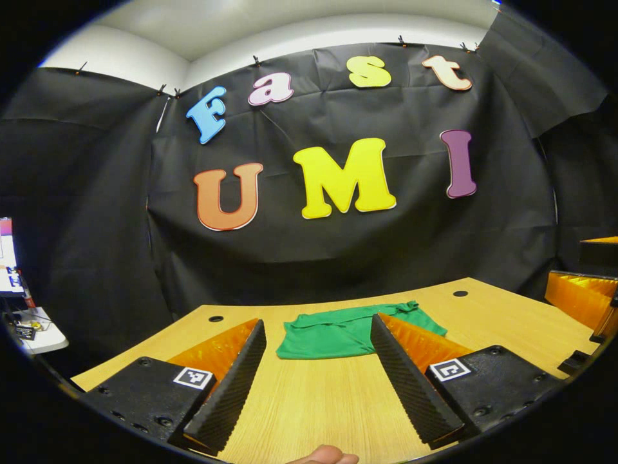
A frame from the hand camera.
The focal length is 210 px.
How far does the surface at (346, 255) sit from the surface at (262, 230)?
33.1 cm

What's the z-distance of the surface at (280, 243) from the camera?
76.5 cm

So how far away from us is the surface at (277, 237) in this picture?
76.6 cm

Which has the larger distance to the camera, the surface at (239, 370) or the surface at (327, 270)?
the surface at (327, 270)

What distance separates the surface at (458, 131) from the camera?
58.5 cm

